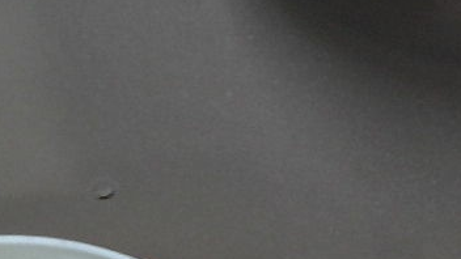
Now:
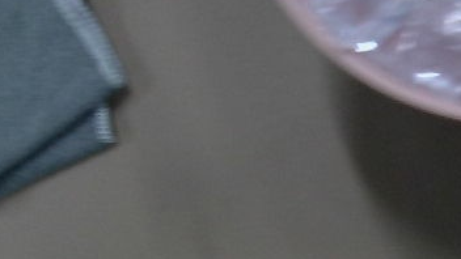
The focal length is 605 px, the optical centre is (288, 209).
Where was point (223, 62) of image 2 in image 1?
out of view
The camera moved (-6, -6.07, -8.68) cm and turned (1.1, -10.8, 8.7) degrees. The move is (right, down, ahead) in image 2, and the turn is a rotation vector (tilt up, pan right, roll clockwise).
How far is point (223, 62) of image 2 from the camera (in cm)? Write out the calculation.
Match in image 1: out of view, so can't triangulate
Depth ~ 29.5 cm
